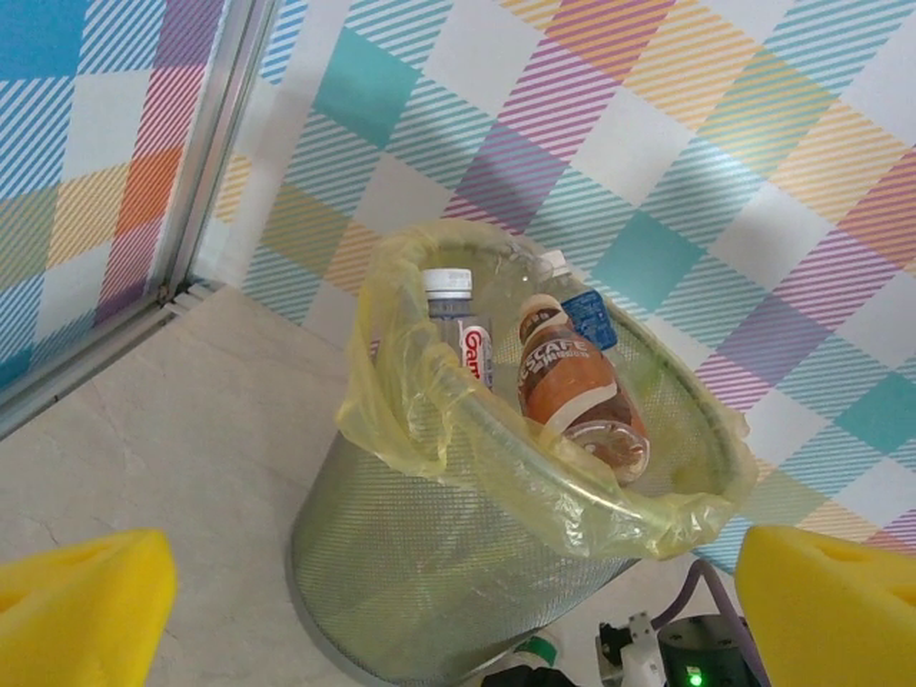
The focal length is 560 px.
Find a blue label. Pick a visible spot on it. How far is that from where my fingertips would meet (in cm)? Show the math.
Where the fingertips would meet: pixel (454, 558), depth ≈ 9.3 cm
Blue label: pixel (587, 308), depth ≈ 43.5 cm
Forward = object depth − fingertip depth = 43.5 − 9.3 = 34.2 cm
Right of the fingertips ≈ 10.6 cm
Down from the fingertips ≈ -6.4 cm
Total distance = √(forward² + right² + down²) = √(34.2² + 10.6² + (-6.4)²) = 36.4 cm
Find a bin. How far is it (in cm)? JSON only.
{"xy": [455, 525], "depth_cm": 32.3}
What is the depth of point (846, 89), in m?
0.508
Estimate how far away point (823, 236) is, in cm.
57.1
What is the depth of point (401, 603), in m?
0.371
